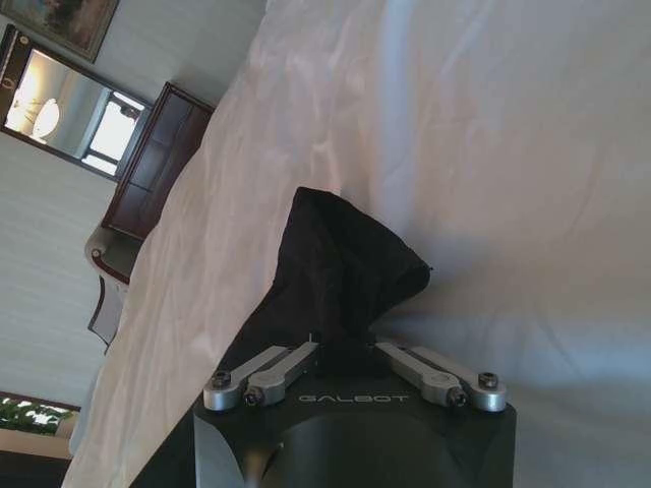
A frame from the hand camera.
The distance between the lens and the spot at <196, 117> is 9 ft.
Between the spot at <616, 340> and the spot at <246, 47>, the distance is 11 ft.
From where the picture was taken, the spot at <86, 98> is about 10 ft away.
